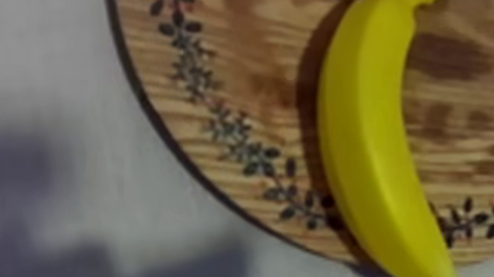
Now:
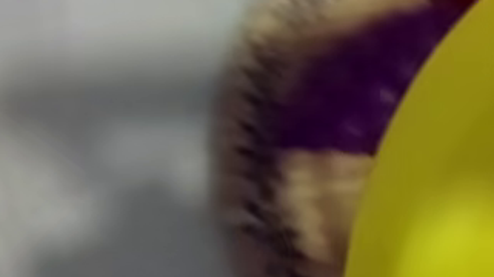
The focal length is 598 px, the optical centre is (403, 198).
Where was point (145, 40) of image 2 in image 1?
out of view
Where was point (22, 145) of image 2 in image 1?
out of view
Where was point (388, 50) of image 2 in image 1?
out of view
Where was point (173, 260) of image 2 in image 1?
out of view
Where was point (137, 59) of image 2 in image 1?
out of view
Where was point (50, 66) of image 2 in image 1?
out of view
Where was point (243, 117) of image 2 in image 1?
out of view
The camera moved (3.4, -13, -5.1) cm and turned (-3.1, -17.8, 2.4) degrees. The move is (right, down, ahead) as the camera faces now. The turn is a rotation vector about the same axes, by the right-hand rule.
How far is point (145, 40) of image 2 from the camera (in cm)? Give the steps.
Match in image 1: out of view, so can't triangulate
Depth: about 28.8 cm
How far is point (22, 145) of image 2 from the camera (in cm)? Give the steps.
Match in image 1: out of view, so can't triangulate
Depth: about 28.0 cm
